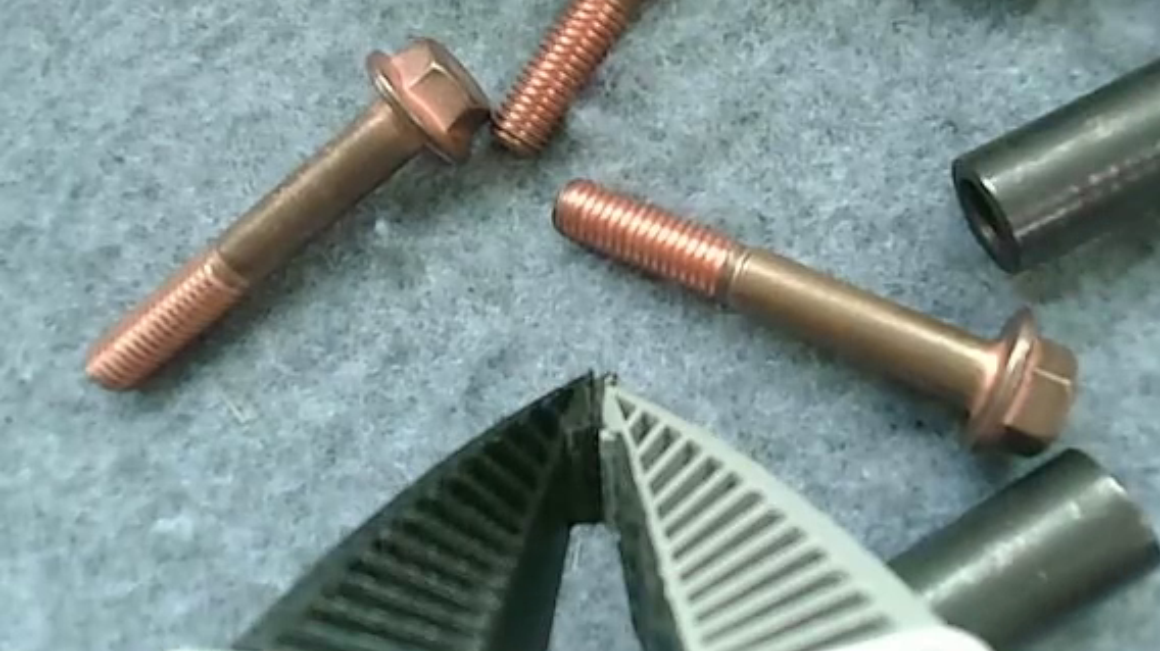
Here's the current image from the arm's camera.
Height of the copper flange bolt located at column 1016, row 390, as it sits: 1.6 centimeters
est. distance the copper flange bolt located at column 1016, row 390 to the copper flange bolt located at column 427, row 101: 8.9 centimeters
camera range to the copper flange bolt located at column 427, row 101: 13.3 centimeters
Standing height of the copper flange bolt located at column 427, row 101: 1.8 centimeters
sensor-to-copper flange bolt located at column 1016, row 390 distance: 11.8 centimeters
